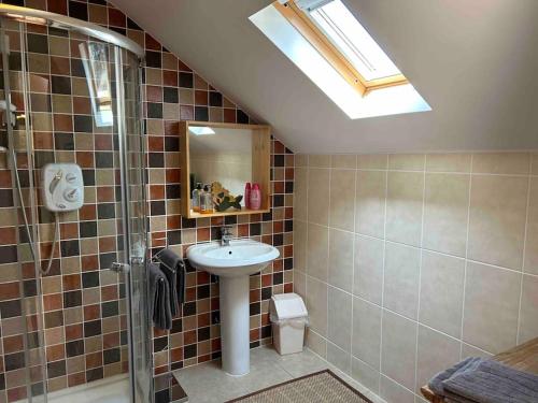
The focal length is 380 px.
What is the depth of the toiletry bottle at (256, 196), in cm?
272.5
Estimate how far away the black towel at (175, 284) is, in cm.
228.9
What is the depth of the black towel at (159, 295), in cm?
215.8
